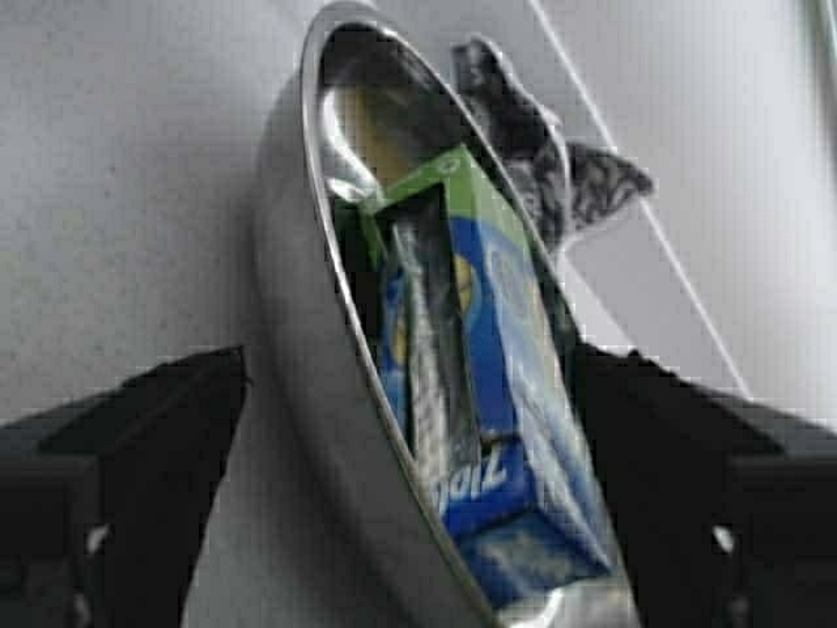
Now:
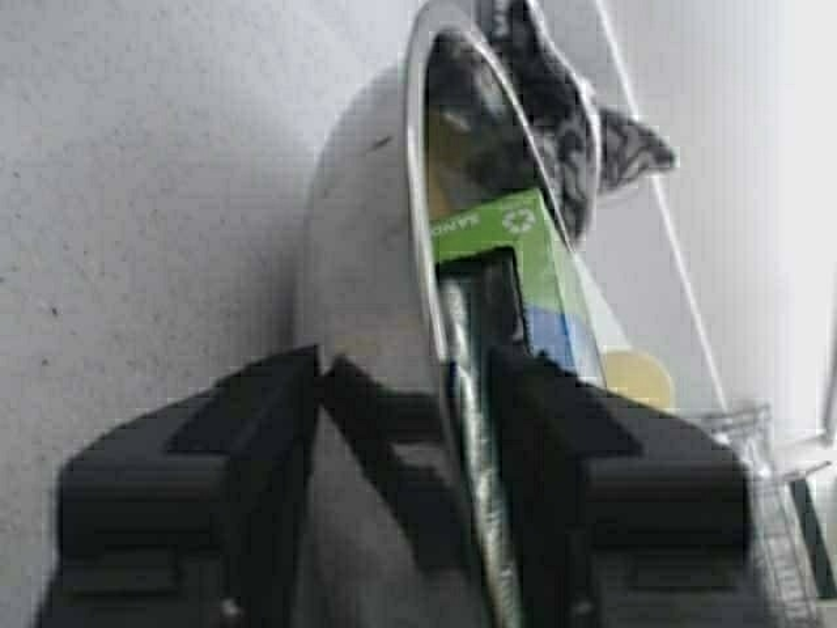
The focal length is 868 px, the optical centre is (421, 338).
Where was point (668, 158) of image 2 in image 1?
[648, 185]
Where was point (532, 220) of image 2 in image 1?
[458, 163]
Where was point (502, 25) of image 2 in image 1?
[478, 76]
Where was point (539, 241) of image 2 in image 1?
[462, 176]
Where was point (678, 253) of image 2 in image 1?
[691, 289]
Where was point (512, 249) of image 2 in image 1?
[442, 184]
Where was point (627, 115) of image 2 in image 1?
[603, 148]
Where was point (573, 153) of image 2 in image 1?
[548, 173]
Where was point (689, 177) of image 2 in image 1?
[683, 211]
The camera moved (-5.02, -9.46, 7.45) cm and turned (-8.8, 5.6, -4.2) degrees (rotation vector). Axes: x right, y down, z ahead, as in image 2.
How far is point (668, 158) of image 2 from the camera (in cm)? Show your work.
In image 1: (648, 185)
Lens distortion: small
With the camera's turn undone = (648, 185) rotated by (8.8, -5.6, 4.2) degrees = (582, 62)
Disparity in y = 62 - 158 = -96 px
Pixels from centre = 62 - 338 = -276 px
Depth = (focal length * move down - pixels from centre * move ahead) / disparity = (868 * (-9.46) - (-276) * 7.45) / (-96) = (-8211.28 - (-2056.2)) / (-96) = -6155.08 / (-96) = 64.1 cm
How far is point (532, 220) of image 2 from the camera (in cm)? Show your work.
In image 1: (458, 163)
Lens distortion: small
With the camera's turn undone = (458, 163) rotated by (8.8, -5.6, 4.2) degrees = (391, 19)
Disparity in y = 19 - 220 = -201 px
Pixels from centre = 19 - 338 = -319 px
Depth = (focal length * move down - pixels from centre * move ahead) / disparity = (868 * (-9.46) - (-319) * 7.45) / (-201) = (-8211.28 - (-2376.55)) / (-201) = -5834.73 / (-201) = 29.0 cm
